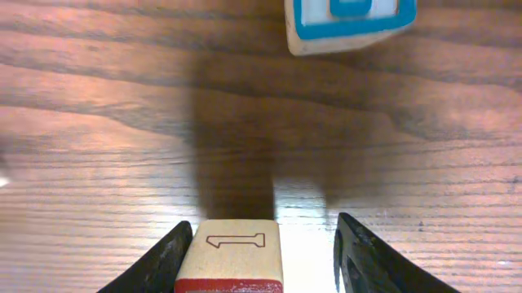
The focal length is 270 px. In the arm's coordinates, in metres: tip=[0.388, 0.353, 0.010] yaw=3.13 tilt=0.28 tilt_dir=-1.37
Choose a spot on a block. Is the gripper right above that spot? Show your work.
Block: at (232, 264)
Going straight down, the gripper lands at: (257, 242)
Error right in the picture ≈ -0.005 m
Error up in the picture ≈ 0.005 m, ignoring height (the point only appears below the landing spot because of the viewpoint)
Picture right, in the arm's axes = (cos(yaw), sin(yaw)) = (cos(3.13), sin(3.13)) = (-1.000, 0.012)
Picture up, in the arm's axes = (-sin(yaw), cos(yaw)) = (-0.012, -1.000)
Move = error right × picture right + error up × picture up = -0.005 × (-1.000, 0.012) + 0.005 × (-0.012, -1.000) = (0.005, -0.005) m
New position = tip + move = (0.388, 0.353) + (0.005, -0.005) = (0.393, 0.348) m
Length of the move = √(0.005² + (-0.005)²) = 0.007 m
Lined up (within 0.02 m)? 0.007 < 0.02, so yes
